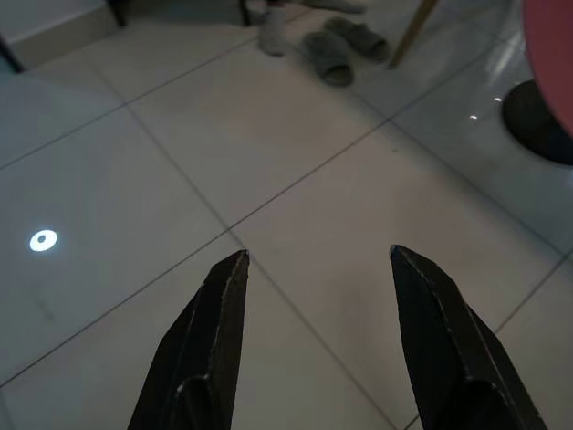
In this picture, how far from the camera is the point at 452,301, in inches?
3.2in.

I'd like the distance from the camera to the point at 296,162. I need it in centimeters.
97.9cm.

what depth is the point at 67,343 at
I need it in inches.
32.1in.

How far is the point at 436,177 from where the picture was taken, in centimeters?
93.2cm.

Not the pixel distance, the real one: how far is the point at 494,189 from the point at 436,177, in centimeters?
13.9cm.

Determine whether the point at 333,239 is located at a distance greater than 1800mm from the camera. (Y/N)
N.

